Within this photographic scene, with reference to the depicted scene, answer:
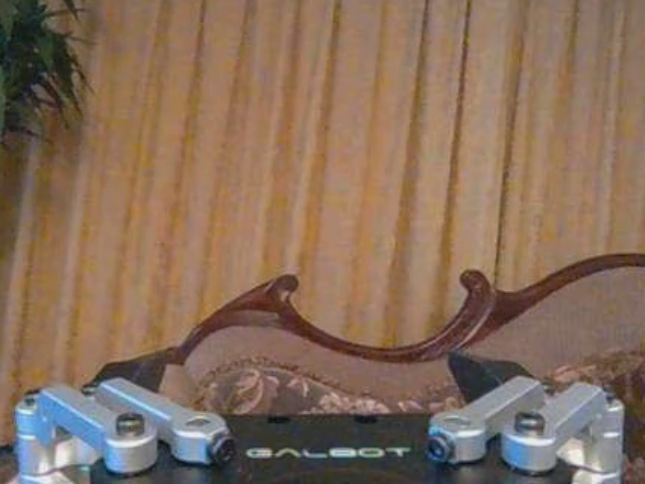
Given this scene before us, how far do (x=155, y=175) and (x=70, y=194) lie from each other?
339mm

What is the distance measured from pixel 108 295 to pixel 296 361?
97.7 cm

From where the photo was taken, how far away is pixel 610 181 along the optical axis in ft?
7.867

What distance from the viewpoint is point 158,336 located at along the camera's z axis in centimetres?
230.8

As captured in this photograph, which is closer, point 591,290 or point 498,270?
point 591,290

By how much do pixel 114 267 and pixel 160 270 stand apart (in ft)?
0.588

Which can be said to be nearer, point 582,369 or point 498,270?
point 582,369

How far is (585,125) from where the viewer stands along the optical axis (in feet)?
7.852

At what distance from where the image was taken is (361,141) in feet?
7.598

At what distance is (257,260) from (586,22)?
5.244ft

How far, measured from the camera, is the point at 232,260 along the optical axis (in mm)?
2307

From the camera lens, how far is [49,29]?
5.434 feet

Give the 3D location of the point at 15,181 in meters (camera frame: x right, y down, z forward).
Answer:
(-1.191, -0.235, 2.228)

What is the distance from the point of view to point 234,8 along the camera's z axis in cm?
229.4

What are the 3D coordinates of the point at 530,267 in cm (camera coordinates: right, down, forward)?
(80.4, 9.9, 239.0)

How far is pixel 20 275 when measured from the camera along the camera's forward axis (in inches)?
87.73

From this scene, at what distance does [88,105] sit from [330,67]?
0.945 m

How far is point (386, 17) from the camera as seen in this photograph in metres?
2.321

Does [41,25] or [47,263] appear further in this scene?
[47,263]

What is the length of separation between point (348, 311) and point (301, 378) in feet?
2.575

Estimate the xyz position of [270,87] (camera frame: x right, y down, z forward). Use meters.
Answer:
(-0.203, -0.602, 2.298)
